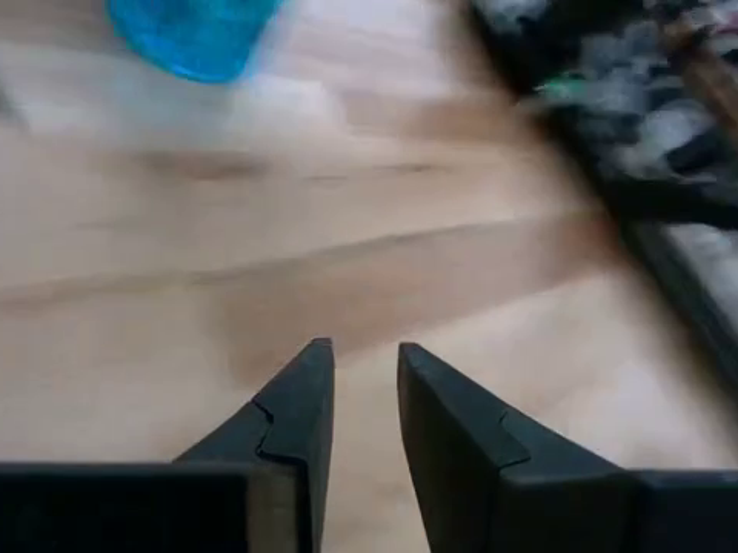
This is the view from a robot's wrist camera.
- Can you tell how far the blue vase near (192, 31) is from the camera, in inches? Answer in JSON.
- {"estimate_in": 6.7}
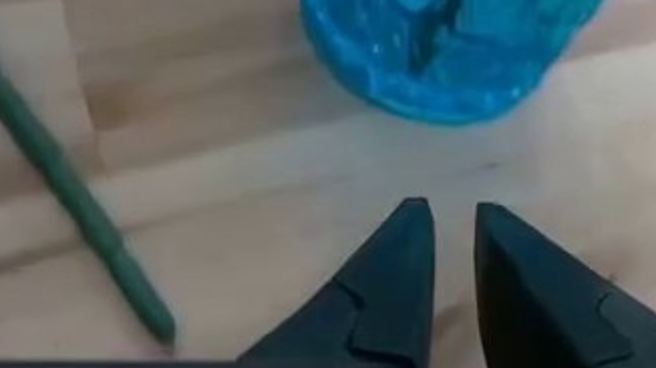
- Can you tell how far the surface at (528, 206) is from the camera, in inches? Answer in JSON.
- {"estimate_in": 5.5}
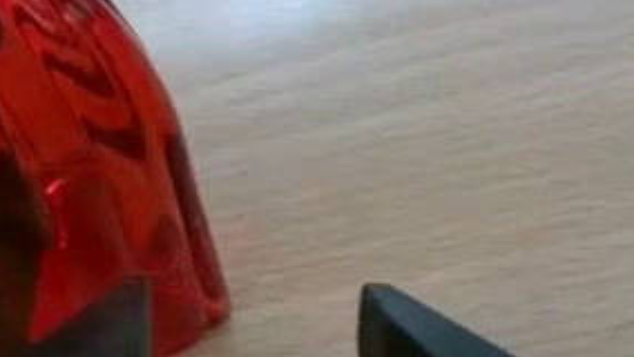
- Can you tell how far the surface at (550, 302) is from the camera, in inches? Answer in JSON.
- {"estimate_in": 5.8}
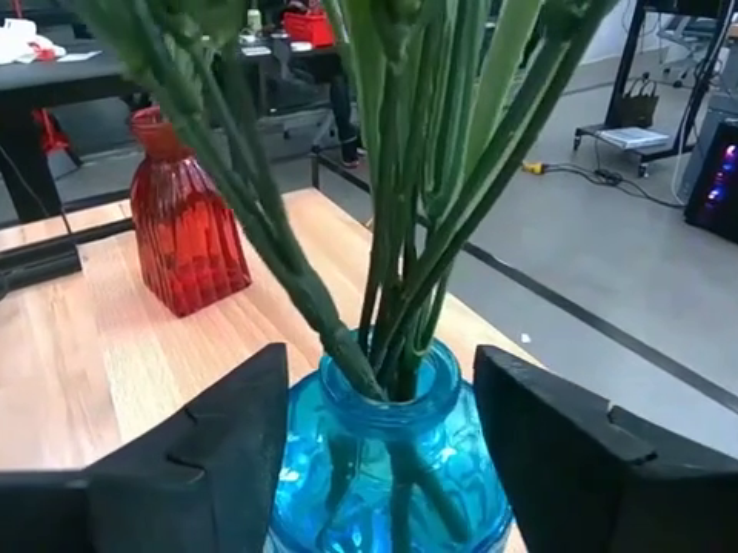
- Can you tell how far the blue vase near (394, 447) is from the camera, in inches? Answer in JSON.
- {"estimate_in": 3.9}
